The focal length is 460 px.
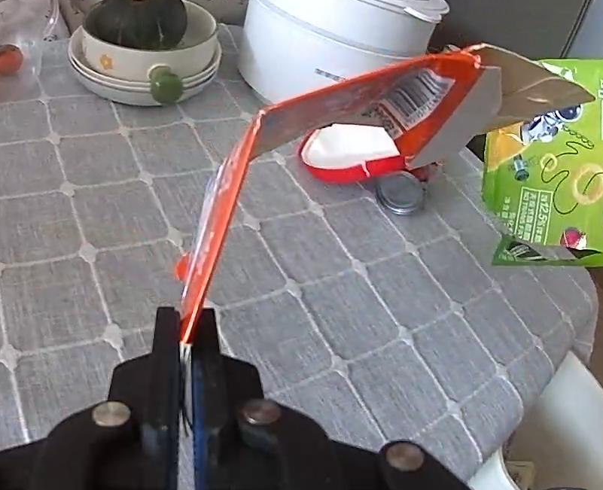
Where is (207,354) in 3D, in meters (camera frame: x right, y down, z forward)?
(-0.020, 0.024, 0.097)

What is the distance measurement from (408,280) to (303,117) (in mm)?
300

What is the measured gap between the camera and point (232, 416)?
78 millimetres

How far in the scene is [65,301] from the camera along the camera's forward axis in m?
0.278

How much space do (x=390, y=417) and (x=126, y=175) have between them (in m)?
0.294

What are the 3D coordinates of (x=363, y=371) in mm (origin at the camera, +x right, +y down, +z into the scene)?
(49, 92, 331)

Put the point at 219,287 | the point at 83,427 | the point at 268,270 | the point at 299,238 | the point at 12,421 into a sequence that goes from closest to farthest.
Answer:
the point at 83,427
the point at 12,421
the point at 219,287
the point at 268,270
the point at 299,238

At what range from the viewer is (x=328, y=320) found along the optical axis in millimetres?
352

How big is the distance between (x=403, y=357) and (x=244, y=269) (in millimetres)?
144

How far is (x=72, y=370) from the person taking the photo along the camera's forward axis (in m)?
0.249

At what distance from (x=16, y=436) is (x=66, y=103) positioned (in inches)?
13.67

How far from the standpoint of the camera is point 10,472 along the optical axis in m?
0.058

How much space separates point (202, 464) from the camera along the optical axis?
0.071 m

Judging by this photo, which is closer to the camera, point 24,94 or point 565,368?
point 24,94

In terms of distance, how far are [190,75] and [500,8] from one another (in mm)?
560

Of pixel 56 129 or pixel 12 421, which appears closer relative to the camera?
pixel 12 421

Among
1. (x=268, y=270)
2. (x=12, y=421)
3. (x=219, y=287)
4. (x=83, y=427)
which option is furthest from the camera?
(x=268, y=270)

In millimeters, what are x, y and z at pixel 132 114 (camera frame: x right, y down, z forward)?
(-171, -135, 441)

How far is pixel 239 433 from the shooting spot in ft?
0.251

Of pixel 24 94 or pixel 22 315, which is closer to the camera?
pixel 22 315

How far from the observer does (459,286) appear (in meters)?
0.428

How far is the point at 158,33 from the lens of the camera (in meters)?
0.415

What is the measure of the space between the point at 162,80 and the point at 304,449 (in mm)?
387
